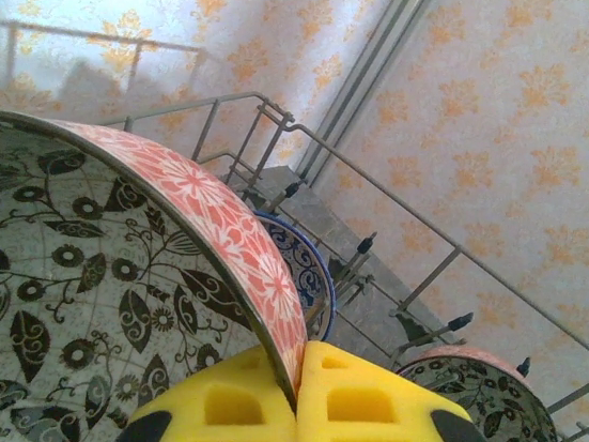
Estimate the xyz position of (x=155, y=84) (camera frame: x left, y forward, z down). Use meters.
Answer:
(0.132, 0.393, -0.130)

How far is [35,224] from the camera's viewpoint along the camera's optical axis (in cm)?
12.1

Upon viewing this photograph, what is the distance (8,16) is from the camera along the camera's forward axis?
27.7 cm

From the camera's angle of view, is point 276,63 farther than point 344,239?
No

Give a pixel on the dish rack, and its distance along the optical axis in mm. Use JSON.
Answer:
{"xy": [263, 104], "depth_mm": 485}

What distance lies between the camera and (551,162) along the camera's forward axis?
1.569 feet

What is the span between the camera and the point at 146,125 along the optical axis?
1.380 feet

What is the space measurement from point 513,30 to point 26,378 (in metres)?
0.55

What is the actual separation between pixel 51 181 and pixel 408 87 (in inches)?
21.16

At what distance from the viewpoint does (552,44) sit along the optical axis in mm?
454

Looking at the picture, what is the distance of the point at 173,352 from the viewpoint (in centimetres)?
13.0

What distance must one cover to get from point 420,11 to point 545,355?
46.8 centimetres

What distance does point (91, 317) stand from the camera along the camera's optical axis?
5.29 inches

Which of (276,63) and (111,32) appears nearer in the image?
(111,32)

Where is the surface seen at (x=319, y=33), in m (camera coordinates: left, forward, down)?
(-0.029, 0.491, -0.224)

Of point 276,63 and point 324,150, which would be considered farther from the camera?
point 324,150

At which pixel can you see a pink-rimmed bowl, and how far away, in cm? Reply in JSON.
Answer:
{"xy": [81, 264], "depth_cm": 13.0}

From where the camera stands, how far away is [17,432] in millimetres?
127

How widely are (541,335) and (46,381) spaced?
1.829 feet
